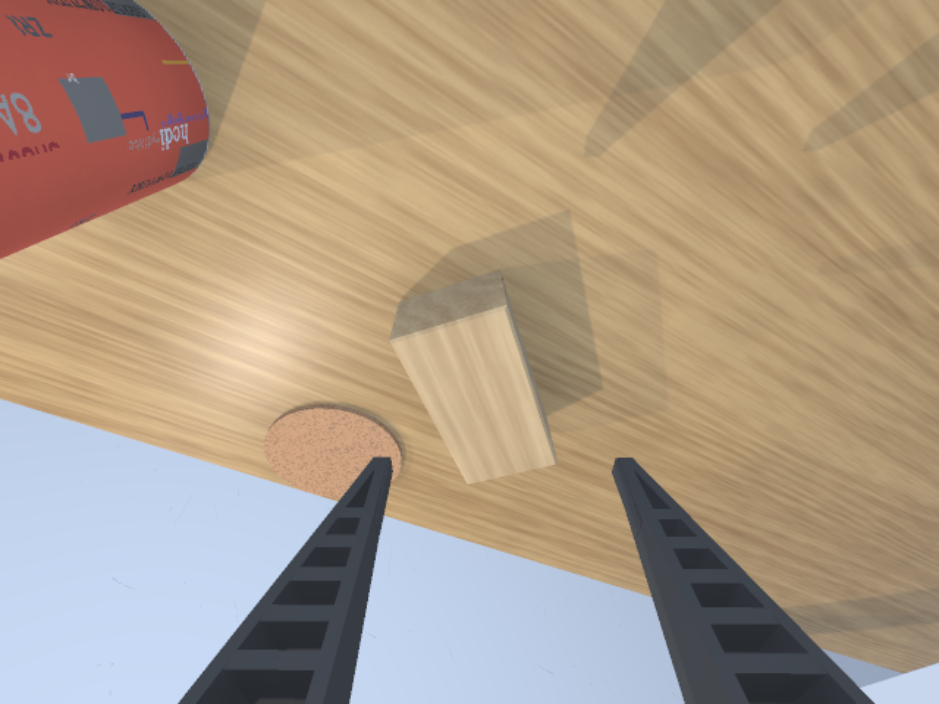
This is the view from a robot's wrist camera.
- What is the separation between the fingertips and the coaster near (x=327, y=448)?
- 169 millimetres.
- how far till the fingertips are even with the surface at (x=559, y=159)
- 97 millimetres.
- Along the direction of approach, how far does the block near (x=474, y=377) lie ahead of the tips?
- 61 millimetres.
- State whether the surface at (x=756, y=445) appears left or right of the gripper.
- Right.
